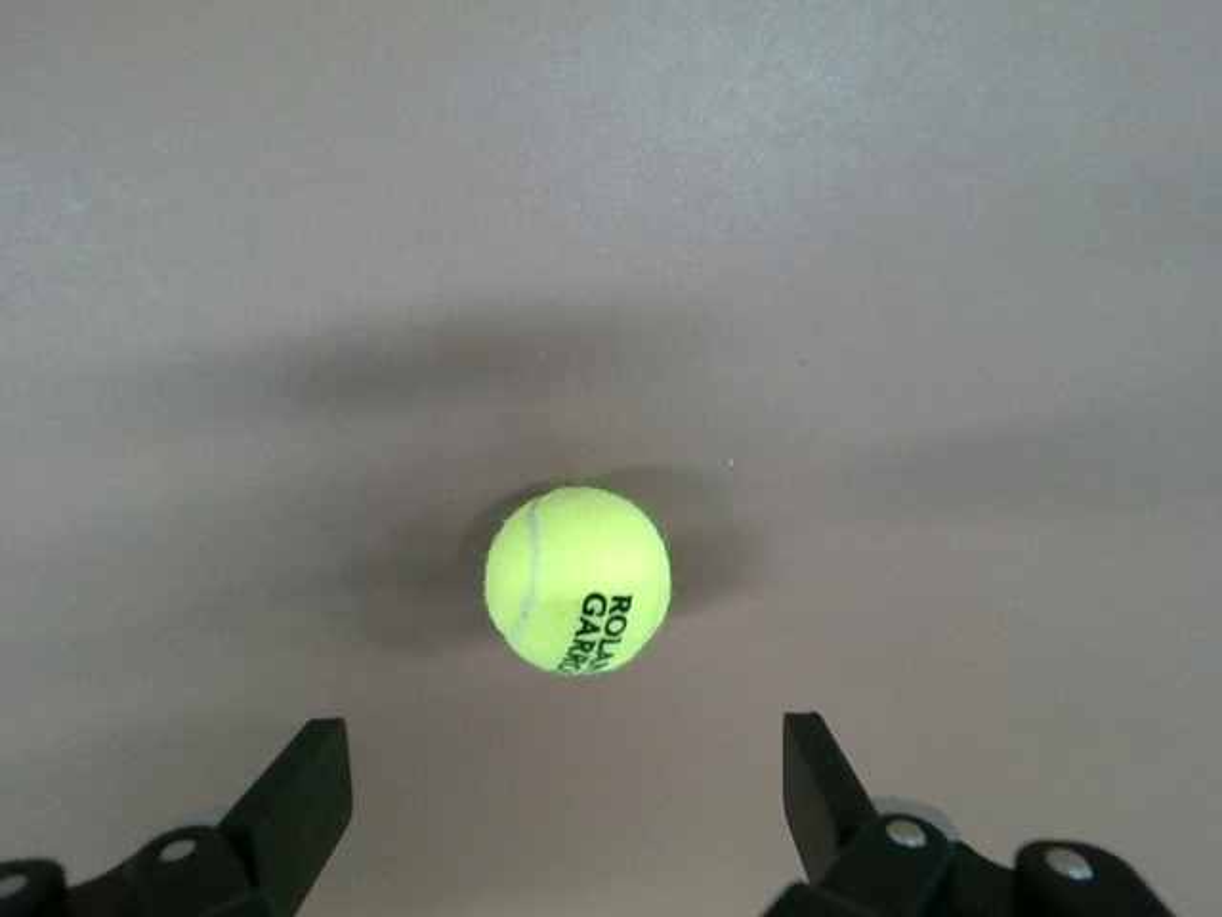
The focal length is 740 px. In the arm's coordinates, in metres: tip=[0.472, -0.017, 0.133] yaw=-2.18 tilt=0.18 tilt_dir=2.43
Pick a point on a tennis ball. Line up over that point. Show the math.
Tennis ball: pixel (579, 568)
Going straight down, the gripper lands at: (584, 569)
Offset right in the picture ~ -0.002 m
Offset up in the picture ~ 0.000 m
Picture right, in the arm's axes = (cos(yaw), sin(yaw)) = (cos(-2.18), sin(-2.18)) = (-0.572, -0.820)
Picture up, in the arm's axes = (-sin(yaw), cos(yaw)) = (0.820, -0.572)
Move = offset right * picture right + offset up * picture up = -0.002 * (-0.572, -0.820) + 0.000 * (0.820, -0.572) = (0.001, 0.002) m
New position = tip + move = (0.472, -0.017) + (0.001, 0.002) = (0.473, -0.015) m
Distance to move = sqrt(0.001**2 + 0.002**2) = 0.002 m
Lined up before moving (within 0.02 m)? 0.002 < 0.02, so yes
